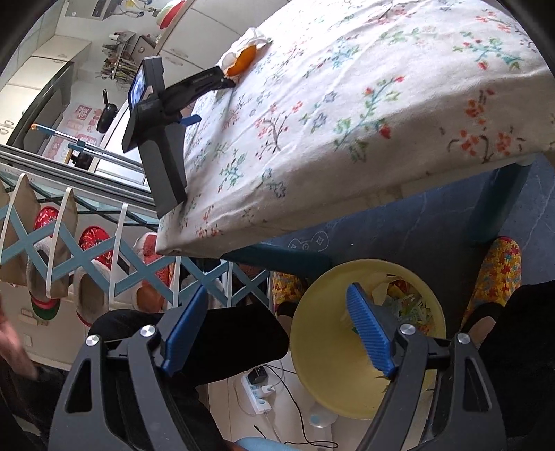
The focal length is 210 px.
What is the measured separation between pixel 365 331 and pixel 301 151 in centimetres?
9.8

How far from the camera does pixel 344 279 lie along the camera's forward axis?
0.297 metres

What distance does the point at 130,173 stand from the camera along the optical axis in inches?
40.30

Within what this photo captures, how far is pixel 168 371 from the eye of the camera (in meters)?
0.060

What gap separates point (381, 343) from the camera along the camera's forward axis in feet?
0.231

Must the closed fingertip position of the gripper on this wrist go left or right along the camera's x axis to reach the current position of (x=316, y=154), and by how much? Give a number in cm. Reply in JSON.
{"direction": "right", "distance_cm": 1.9}

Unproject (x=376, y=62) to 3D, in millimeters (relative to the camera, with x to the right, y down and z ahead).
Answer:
(57, -97, 83)

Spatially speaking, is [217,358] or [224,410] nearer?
[217,358]

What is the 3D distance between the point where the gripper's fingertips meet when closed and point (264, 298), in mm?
572

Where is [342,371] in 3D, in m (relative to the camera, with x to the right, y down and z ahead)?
(0.113, 0.239, 0.298)

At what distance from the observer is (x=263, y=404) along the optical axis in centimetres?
54.1

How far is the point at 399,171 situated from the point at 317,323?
300 millimetres

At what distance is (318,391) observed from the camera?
0.243 metres

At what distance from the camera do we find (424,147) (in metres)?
0.070

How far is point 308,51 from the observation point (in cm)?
13.9

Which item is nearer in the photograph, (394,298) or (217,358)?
(217,358)

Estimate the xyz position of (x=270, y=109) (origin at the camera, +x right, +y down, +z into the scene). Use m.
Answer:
(-0.005, -0.099, 0.153)

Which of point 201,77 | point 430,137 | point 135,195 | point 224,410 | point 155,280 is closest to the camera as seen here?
point 430,137

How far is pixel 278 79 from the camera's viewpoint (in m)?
0.162

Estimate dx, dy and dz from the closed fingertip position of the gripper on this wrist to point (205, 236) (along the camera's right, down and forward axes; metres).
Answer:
(-0.065, -0.033, 0.053)

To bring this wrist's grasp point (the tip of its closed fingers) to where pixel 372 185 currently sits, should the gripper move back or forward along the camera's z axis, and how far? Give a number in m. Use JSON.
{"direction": "back", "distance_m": 0.037}

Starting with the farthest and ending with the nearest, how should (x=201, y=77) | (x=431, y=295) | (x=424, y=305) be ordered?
(x=424, y=305) → (x=201, y=77) → (x=431, y=295)

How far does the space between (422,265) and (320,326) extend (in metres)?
0.263

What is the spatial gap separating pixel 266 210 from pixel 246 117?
0.112 m

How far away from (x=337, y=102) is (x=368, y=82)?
0.88 inches

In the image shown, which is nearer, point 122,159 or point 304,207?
point 304,207

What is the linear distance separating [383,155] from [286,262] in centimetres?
39.0
